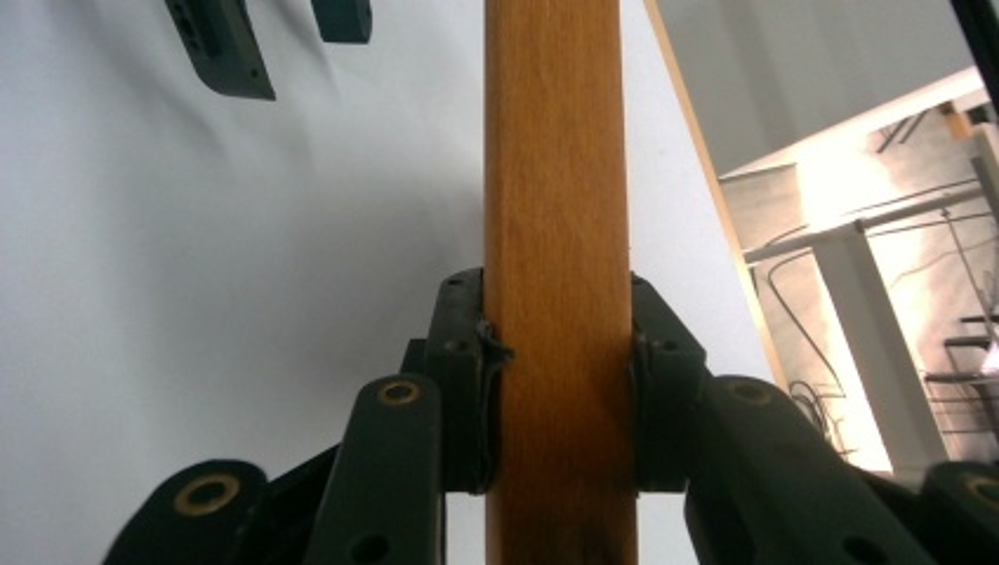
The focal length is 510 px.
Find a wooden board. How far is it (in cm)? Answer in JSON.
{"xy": [559, 500], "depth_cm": 8.0}
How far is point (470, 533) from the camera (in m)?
0.21
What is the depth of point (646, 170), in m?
0.37
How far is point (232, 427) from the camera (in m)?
0.17
